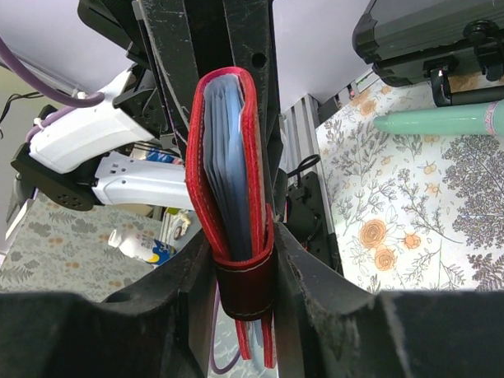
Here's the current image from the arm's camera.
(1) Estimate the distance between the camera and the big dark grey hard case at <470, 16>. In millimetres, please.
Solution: Approximately 363 millimetres
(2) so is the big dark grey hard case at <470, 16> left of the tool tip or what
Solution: No
